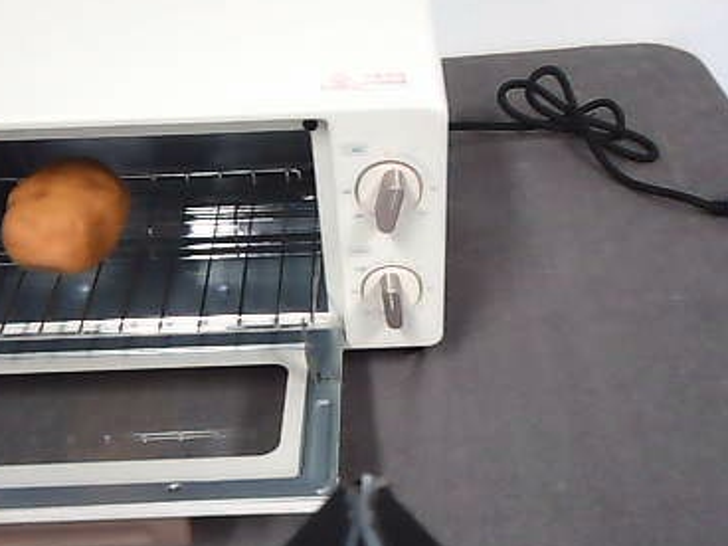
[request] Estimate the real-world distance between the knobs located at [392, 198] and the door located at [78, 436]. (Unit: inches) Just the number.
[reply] 10.2
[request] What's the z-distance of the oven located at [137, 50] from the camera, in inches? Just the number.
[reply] 20.6
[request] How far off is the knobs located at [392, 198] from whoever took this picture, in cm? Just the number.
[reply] 48.8
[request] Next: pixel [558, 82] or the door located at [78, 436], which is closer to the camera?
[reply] door located at [78, 436]
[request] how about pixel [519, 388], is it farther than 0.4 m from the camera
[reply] yes
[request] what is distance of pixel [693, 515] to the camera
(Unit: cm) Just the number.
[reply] 50.7
